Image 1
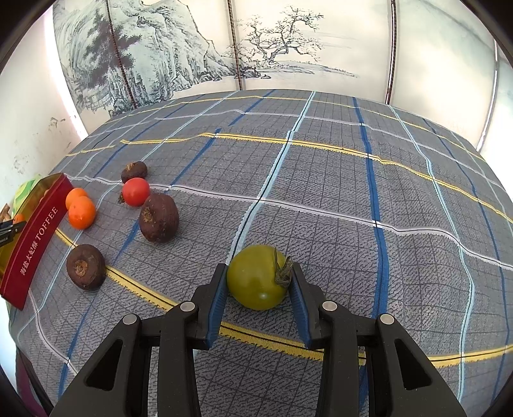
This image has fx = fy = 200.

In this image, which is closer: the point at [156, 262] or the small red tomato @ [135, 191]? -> The point at [156, 262].
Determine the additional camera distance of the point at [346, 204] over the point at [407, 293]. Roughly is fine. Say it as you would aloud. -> Six centimetres.
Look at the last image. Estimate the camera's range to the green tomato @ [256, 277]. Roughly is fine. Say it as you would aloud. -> Ten centimetres.
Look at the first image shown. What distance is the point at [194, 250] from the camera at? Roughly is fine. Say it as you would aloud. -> Fifteen centimetres.
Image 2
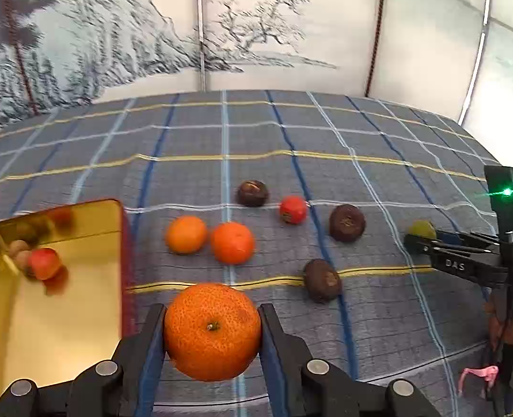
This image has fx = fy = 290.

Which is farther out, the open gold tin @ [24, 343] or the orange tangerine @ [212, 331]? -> The open gold tin.
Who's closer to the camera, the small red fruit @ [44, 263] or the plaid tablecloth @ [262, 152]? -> The small red fruit.
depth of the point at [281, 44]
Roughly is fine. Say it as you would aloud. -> Seventy-one centimetres.
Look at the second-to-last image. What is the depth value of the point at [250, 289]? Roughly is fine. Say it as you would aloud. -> Ten centimetres.
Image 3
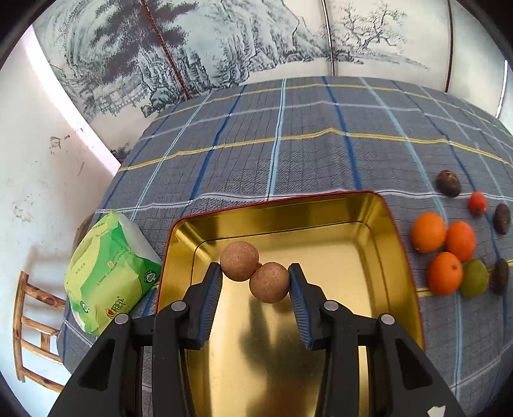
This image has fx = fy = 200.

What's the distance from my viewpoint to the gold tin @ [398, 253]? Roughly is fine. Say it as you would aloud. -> Eleven centimetres.
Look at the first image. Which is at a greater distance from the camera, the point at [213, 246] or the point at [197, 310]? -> The point at [213, 246].
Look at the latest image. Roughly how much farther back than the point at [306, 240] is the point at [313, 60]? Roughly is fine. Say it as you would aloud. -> Twenty-seven centimetres.
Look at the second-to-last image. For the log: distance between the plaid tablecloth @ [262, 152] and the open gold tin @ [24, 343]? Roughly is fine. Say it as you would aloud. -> Thirty-nine centimetres.
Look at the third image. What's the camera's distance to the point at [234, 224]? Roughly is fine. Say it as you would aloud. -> Seventeen centimetres.
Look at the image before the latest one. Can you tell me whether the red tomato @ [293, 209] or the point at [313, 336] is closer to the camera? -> The point at [313, 336].
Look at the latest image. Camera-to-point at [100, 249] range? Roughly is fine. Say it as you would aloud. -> Fifteen centimetres.
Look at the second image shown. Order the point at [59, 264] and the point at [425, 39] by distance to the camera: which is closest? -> The point at [59, 264].
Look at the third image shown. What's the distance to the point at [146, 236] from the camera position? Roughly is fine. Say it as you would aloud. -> Twenty-three centimetres.
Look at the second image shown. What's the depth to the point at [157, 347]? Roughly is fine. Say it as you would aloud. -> Nine centimetres.
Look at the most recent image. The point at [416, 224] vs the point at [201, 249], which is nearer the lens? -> The point at [416, 224].
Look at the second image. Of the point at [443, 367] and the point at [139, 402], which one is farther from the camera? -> The point at [443, 367].
